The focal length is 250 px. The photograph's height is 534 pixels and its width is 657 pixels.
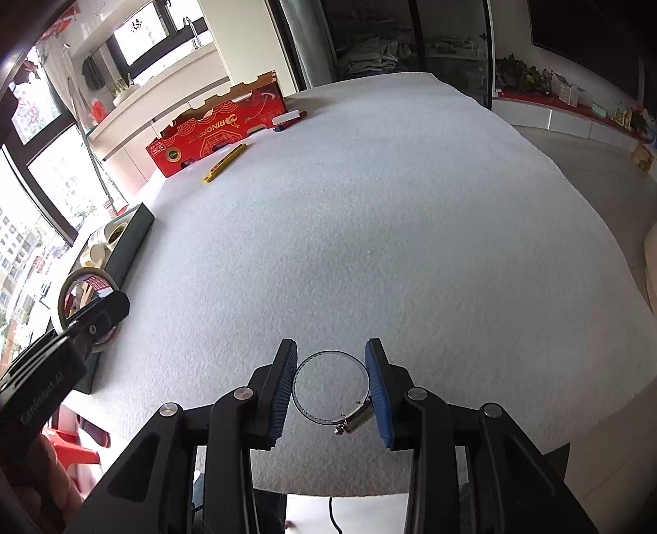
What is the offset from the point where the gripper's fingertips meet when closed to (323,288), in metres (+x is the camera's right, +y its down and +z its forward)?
(-0.007, -0.031, 0.051)

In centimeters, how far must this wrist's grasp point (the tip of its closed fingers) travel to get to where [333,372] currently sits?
2.1

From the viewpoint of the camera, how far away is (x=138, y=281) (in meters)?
0.245

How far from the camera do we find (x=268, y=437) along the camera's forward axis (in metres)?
0.062

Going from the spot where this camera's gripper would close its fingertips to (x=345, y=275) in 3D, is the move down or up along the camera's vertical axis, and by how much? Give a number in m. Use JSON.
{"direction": "up", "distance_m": 0.040}

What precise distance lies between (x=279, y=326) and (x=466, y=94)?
1731 millimetres

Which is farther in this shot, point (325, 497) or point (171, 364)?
point (171, 364)

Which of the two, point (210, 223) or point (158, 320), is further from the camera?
point (210, 223)

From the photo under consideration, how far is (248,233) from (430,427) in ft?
0.736

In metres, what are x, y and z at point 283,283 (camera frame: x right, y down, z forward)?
(-0.037, 0.002, 0.191)

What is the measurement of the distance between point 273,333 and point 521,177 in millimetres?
289

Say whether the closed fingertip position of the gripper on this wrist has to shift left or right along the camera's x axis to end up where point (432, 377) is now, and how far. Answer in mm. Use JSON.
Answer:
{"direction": "right", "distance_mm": 56}

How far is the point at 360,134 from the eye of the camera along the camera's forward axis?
304 mm

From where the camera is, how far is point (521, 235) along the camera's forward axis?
6.46 inches

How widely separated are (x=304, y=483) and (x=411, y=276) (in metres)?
0.148

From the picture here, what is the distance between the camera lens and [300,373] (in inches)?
5.81

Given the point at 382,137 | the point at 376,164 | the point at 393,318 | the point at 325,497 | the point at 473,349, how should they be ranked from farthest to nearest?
the point at 382,137 > the point at 376,164 > the point at 393,318 > the point at 473,349 > the point at 325,497

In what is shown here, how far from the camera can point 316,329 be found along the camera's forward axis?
16.3 cm

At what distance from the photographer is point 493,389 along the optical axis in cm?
11.4

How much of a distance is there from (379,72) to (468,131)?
0.880m

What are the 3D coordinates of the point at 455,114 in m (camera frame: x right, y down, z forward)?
(0.199, -0.266, 0.304)

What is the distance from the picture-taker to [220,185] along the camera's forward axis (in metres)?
0.315

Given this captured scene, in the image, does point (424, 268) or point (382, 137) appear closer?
point (424, 268)

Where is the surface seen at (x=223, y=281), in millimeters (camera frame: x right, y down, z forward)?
(-95, 0, 207)

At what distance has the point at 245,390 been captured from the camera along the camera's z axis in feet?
0.249

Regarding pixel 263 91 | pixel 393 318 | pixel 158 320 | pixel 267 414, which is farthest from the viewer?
pixel 263 91

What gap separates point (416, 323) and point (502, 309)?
6.1 cm
